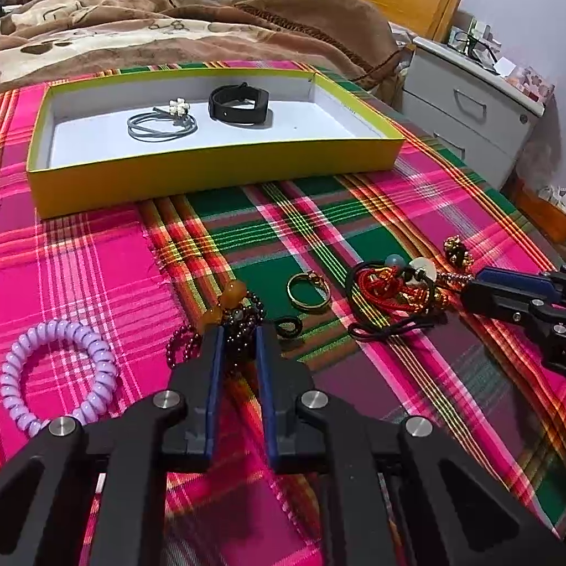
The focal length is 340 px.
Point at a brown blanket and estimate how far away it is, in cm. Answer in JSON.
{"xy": [91, 26], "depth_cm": 80.5}
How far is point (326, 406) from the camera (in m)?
0.074
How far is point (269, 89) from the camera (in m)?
0.335
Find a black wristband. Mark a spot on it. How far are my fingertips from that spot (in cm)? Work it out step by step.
Where the fingertips would meet: at (241, 333), depth: about 13.1 cm
Black wristband: at (223, 96), depth: about 30.2 cm
Ahead = object depth - fingertip depth = 30.2 - 13.1 = 17.1 cm
Right of the fingertips: about -1.8 cm
Down from the fingertips: about -17.6 cm
Total distance = sqrt(ahead^2 + right^2 + down^2) = sqrt(17.1^2 + (-1.8)^2 + (-17.6)^2) = 24.6 cm
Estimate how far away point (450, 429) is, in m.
0.122
